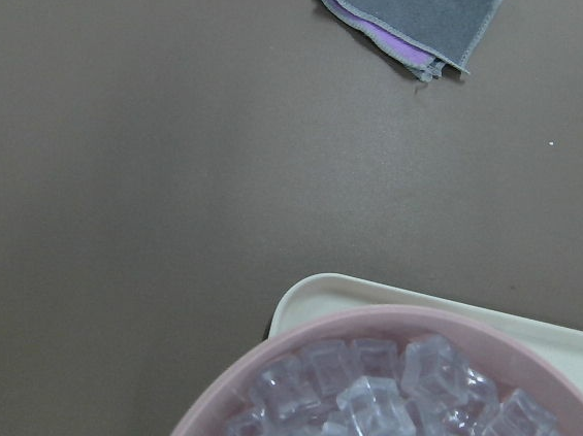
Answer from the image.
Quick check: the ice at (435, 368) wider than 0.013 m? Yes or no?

Yes

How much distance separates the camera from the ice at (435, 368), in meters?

About 0.207 m

